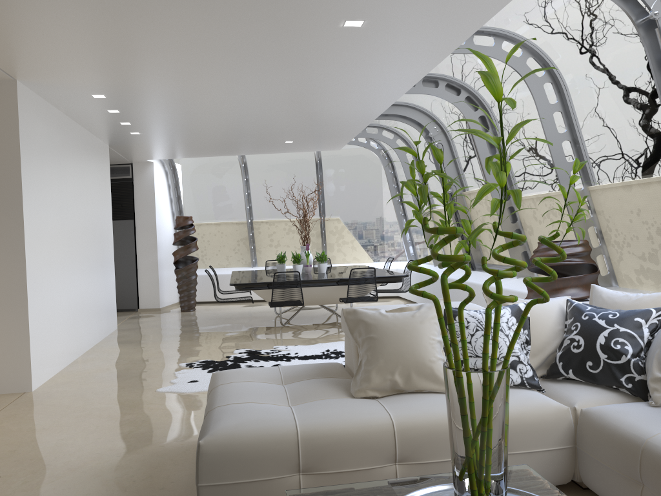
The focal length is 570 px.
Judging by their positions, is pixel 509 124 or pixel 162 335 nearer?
pixel 509 124

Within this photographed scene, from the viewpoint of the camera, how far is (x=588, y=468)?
2752mm

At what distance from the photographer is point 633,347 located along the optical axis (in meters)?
3.00

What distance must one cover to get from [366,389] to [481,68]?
457 centimetres

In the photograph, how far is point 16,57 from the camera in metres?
4.66

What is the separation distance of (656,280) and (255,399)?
392 centimetres

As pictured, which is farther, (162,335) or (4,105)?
(162,335)

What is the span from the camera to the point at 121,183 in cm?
1120

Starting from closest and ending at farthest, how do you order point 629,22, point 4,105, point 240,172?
point 629,22 → point 4,105 → point 240,172

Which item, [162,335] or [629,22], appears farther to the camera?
[162,335]

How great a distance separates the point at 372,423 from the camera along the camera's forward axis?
8.93 ft

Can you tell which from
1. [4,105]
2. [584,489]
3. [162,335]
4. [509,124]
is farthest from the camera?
[162,335]

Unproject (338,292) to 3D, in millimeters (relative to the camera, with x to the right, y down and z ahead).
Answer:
(117, 653, 8333)

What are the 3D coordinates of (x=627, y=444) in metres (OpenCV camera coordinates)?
(1.28, 0.85, 2.48)

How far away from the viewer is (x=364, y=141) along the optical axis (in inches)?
443

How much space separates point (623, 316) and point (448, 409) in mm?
1845

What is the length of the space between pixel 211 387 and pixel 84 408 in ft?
6.04

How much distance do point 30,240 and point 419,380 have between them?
13.8ft

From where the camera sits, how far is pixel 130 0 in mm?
3649

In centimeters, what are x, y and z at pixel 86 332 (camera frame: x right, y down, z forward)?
(-311, 108, 731)

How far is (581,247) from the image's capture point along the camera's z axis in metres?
4.76

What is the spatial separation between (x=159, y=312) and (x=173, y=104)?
5.49 m

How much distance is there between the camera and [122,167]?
1174cm
